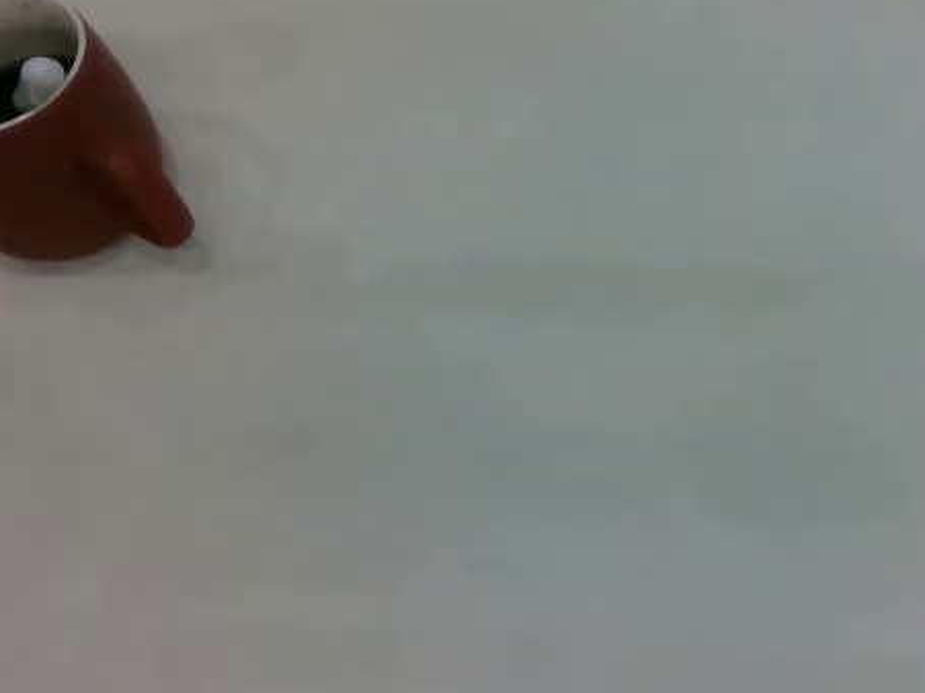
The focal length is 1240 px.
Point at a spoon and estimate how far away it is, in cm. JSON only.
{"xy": [42, 74], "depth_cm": 53.1}
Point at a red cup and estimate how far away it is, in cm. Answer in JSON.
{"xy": [54, 167], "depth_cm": 51.3}
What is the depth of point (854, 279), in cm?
56.5
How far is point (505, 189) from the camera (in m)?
0.589
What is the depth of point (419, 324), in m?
0.552
